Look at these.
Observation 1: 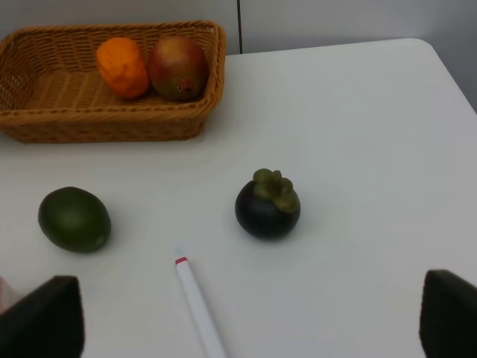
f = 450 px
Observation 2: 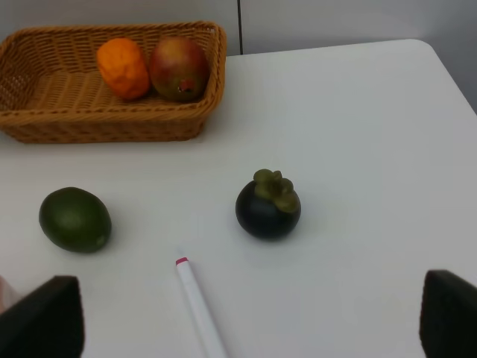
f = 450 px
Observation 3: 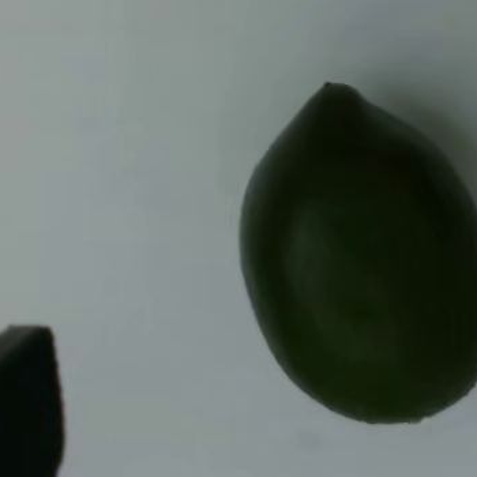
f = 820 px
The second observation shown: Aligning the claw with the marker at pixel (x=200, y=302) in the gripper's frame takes 3.5 cm to the left and 16.8 cm down.
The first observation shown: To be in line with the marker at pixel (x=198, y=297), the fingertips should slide 3.7 cm to the left.
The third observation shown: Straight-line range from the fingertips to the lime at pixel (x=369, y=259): 5.3 cm.
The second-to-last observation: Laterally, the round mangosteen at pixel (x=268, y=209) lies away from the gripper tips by 2.5 cm to the right.
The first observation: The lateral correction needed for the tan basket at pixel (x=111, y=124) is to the left.
